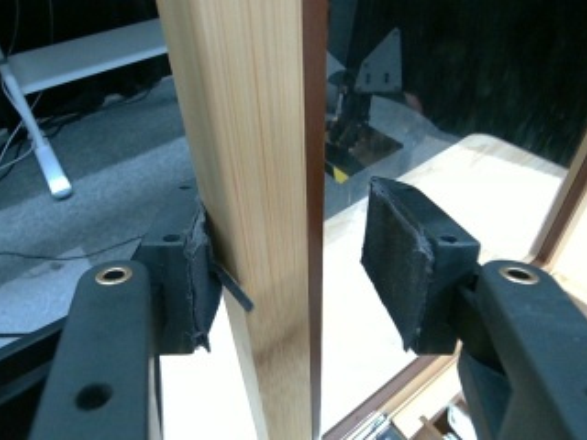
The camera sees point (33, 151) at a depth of 1.61 m.
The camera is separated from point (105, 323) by 0.06 m.
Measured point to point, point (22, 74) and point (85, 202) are 0.57 m apart.
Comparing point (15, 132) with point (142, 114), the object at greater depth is point (142, 114).
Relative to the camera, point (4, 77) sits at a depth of 1.38 m.
